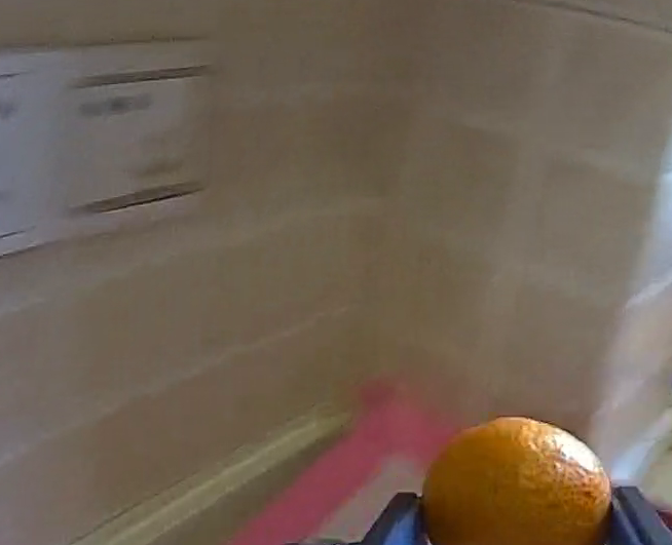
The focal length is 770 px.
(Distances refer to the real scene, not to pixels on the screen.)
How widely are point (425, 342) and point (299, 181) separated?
14.0 cm

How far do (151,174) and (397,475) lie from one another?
0.254 metres

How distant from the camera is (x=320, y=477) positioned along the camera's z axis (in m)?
0.483

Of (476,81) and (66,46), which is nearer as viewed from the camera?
(66,46)

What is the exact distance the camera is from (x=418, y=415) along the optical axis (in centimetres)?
51.7

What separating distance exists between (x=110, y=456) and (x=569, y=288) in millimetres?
277

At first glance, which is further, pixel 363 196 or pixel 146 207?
pixel 363 196

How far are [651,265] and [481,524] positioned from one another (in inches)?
12.82

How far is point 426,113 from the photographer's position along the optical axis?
46.1cm

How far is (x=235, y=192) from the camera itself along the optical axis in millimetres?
414

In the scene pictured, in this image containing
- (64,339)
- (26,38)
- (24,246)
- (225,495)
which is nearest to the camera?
(26,38)

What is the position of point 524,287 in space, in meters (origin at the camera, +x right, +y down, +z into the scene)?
(0.112, 0.009, 0.447)

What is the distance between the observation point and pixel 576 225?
0.415m

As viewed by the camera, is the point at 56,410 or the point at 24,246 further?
the point at 56,410

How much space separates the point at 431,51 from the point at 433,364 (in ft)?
0.667

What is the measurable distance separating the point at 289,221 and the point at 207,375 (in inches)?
4.04

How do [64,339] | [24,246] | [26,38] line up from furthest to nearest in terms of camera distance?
[64,339]
[24,246]
[26,38]

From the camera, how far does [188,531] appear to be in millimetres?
445

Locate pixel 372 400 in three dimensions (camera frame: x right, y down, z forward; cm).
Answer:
(2.5, 9.0, 53.5)

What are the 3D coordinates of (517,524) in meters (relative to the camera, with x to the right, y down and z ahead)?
(0.030, 0.043, 0.124)

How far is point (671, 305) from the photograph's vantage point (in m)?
0.485

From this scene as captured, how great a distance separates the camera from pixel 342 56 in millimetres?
440

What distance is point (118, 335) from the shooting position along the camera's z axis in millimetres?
383
